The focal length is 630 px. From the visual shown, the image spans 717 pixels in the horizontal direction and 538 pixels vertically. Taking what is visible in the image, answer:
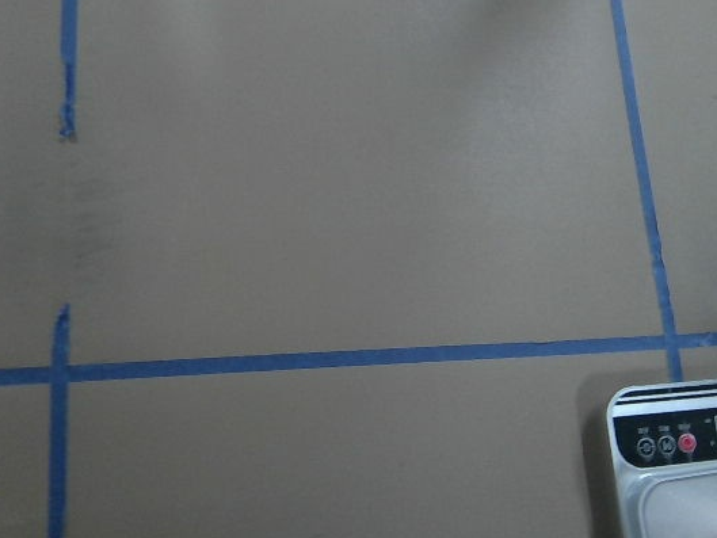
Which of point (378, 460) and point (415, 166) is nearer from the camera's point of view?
point (378, 460)

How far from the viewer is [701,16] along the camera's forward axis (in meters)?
0.494

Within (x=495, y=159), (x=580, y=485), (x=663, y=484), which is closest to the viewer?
(x=663, y=484)

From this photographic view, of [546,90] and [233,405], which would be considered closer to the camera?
[233,405]

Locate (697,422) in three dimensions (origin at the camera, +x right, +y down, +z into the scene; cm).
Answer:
(22.2, 10.0, 40.8)

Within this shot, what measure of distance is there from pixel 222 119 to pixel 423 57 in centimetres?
15.0

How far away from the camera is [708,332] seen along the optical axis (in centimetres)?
44.3

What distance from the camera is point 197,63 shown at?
429 mm

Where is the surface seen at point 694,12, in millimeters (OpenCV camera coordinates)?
(268, -205, 494)

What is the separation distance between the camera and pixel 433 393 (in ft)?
1.341

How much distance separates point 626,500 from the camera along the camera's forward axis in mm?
389

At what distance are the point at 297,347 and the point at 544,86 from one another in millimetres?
263

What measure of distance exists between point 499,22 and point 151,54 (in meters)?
0.251

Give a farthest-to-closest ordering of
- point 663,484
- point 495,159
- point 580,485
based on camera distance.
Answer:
1. point 495,159
2. point 580,485
3. point 663,484

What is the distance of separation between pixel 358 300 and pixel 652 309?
8.26 inches

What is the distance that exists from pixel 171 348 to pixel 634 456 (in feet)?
0.982

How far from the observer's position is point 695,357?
0.438 metres

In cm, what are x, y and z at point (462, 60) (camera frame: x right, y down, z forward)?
(7.6, -15.3, 45.8)

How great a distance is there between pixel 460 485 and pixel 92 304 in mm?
255

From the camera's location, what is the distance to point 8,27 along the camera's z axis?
415 mm

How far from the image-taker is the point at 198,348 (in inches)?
15.52

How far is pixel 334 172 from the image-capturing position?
428 millimetres
